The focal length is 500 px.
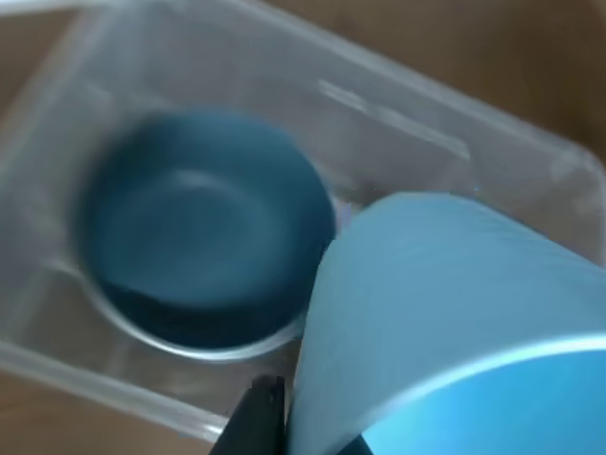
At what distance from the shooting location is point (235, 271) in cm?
36.6

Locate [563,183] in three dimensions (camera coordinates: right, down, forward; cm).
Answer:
(20.4, -3.5, 40.2)

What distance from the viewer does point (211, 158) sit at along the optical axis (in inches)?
14.42

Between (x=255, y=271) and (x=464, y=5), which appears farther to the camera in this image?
(x=464, y=5)

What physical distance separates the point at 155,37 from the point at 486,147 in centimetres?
26.9

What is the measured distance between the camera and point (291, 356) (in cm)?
38.8

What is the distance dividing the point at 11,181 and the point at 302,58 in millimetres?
213

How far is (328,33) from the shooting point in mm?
553

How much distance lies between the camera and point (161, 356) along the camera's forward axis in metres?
0.358

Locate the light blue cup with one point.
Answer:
(463, 331)

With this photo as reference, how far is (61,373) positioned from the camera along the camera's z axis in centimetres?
22.2

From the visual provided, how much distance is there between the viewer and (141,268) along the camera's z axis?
13.60 inches

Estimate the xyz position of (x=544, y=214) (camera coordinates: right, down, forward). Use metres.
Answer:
(0.198, -0.011, 0.419)

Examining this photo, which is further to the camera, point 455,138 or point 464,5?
point 464,5

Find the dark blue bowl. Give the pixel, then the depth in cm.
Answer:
(192, 229), 36.8 cm

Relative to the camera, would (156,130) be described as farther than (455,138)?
No

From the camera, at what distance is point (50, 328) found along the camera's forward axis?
343 millimetres

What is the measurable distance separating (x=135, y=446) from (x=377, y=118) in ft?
0.978

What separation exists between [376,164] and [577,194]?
0.520 ft
